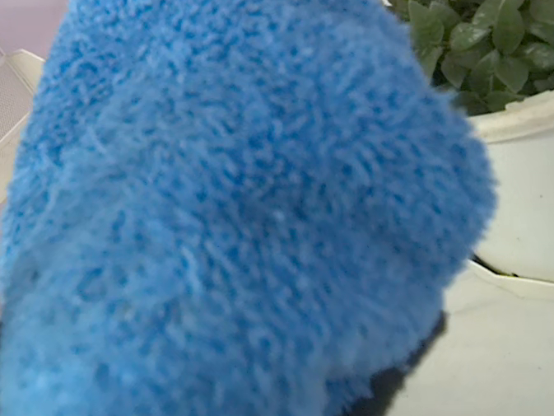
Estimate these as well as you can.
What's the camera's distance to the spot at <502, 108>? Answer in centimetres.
Close to 29.9 centimetres.
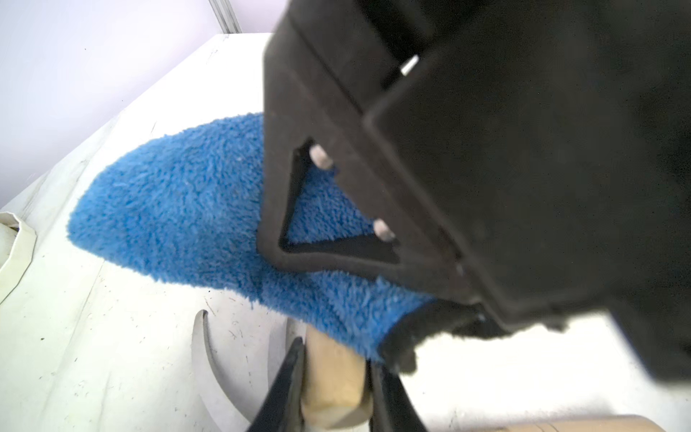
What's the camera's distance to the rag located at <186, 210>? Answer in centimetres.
Close to 8.1 centimetres.
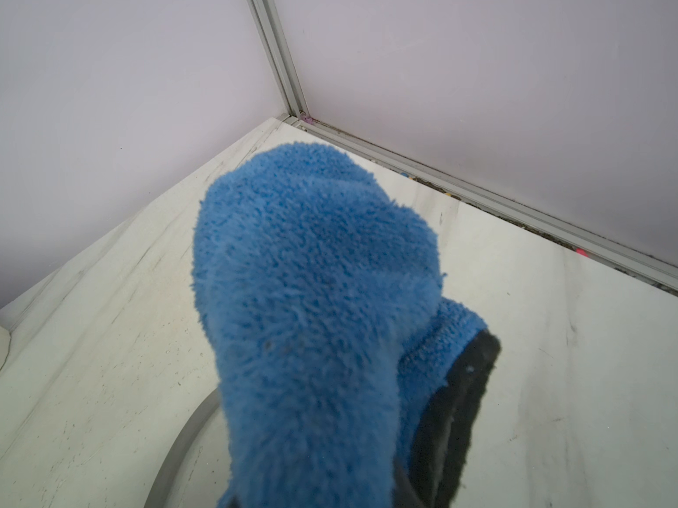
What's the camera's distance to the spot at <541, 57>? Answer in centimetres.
Close to 25.6 centimetres.
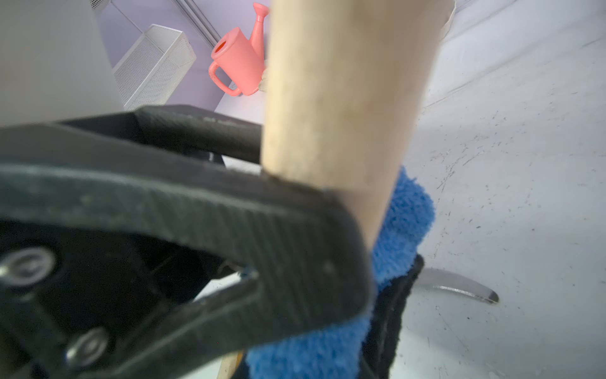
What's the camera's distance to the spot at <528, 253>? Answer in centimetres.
Close to 17.4 centimetres.
